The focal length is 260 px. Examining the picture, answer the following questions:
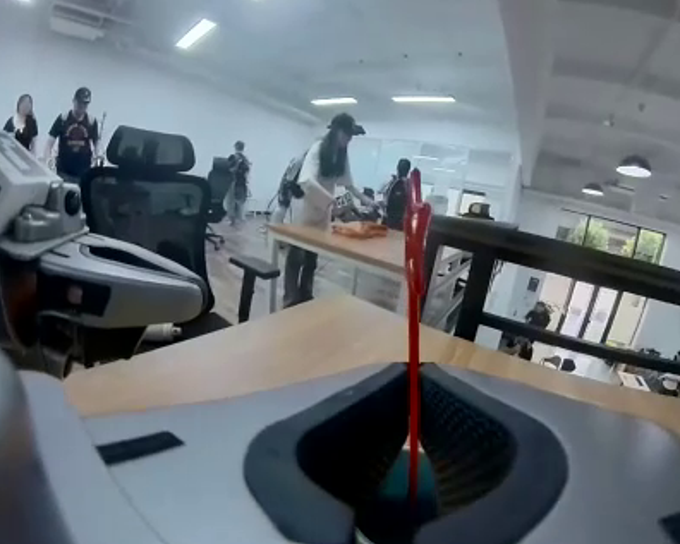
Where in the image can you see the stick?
[412, 299]

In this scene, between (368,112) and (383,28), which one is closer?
(383,28)

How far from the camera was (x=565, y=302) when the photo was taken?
612.8cm

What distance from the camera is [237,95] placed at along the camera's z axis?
208.63 inches

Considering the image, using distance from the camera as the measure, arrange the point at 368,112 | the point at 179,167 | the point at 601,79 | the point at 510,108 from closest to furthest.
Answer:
1. the point at 179,167
2. the point at 601,79
3. the point at 510,108
4. the point at 368,112

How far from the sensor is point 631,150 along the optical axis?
9.497 feet

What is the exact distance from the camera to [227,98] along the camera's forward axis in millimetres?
5183

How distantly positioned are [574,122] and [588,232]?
343.1cm

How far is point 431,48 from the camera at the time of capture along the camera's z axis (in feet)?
10.494

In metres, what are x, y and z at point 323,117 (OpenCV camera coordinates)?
(-0.625, -4.112, 6.422)

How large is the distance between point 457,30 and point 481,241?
13.515ft

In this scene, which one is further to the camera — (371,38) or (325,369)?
(371,38)

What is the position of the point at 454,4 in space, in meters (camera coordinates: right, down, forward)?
(1.202, -3.423, 2.049)

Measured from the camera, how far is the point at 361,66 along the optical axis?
4413 millimetres

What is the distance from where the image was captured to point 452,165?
4.824 meters

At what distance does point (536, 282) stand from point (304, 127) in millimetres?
8421

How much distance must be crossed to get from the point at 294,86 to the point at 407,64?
10.466 feet

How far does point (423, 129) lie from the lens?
5.186 m
